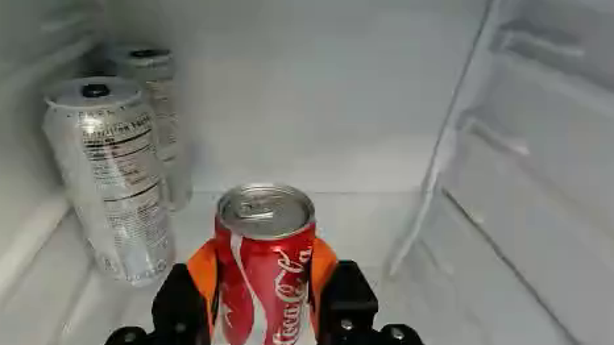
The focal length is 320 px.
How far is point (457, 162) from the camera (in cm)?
36.7
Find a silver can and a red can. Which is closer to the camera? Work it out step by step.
Silver can: at (116, 186), depth ≈ 20.1 cm
Red can: at (265, 285), depth ≈ 17.2 cm
Comparison: 17.2 < 20.1
Closer to the camera: red can
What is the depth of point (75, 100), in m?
0.184
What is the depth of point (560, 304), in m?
0.247
